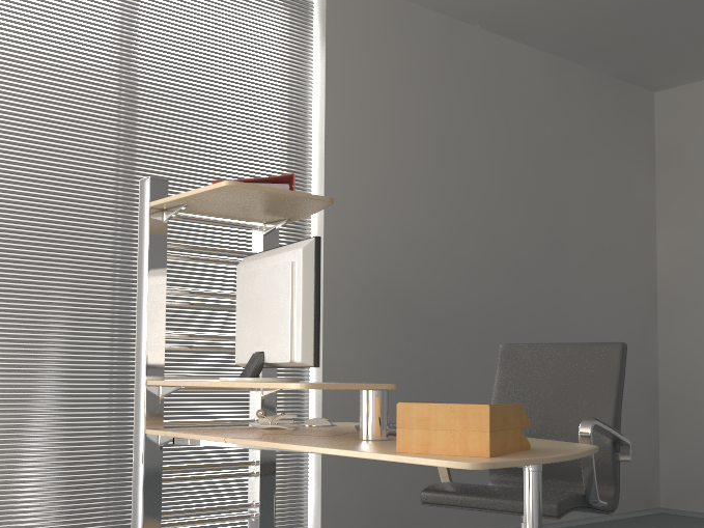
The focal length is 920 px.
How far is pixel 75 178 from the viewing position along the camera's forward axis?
12.6 ft

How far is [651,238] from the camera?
22.0ft

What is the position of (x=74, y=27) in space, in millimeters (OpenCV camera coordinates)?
(-1183, -1005, 3910)

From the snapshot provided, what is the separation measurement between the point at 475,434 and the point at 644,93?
5297 millimetres

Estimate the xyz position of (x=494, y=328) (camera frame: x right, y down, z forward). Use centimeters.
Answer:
(83, 38, 547)

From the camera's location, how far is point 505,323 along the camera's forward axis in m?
5.54

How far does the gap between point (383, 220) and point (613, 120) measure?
236 centimetres

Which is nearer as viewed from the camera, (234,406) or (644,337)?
(234,406)

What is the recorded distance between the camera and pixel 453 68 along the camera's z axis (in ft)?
17.8

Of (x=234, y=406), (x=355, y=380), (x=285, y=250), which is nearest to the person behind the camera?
(x=285, y=250)

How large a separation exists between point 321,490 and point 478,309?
152 centimetres

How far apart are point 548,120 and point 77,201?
3292 millimetres

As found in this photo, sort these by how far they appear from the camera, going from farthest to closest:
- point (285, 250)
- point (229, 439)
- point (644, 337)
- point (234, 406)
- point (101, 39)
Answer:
point (644, 337), point (234, 406), point (101, 39), point (285, 250), point (229, 439)

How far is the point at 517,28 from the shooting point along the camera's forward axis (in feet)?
18.4

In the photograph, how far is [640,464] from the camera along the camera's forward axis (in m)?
6.37

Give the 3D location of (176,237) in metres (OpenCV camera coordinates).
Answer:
(-0.80, -0.12, 4.15)

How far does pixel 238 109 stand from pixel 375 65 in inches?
36.2

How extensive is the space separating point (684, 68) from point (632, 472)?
2.73 meters

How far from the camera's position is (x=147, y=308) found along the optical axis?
298 cm

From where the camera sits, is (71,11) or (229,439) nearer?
(229,439)

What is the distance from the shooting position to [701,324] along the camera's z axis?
6.42 meters

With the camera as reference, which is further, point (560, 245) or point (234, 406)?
point (560, 245)

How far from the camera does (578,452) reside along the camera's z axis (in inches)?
87.8
